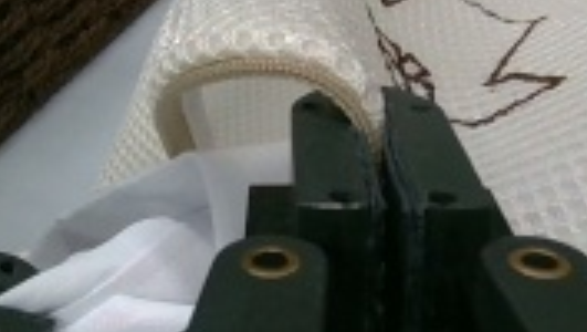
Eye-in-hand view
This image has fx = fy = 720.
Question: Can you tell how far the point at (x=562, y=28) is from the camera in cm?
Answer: 23.6 centimetres

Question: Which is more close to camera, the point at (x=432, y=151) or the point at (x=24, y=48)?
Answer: the point at (x=432, y=151)

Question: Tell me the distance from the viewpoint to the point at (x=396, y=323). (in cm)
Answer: 8.7 centimetres

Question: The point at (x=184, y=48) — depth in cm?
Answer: 12.4 centimetres

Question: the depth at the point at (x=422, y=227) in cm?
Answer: 7.9 centimetres

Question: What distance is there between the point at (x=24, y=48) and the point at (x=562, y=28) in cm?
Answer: 19.8 centimetres

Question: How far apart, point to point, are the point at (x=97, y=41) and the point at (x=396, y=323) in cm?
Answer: 24.9 centimetres

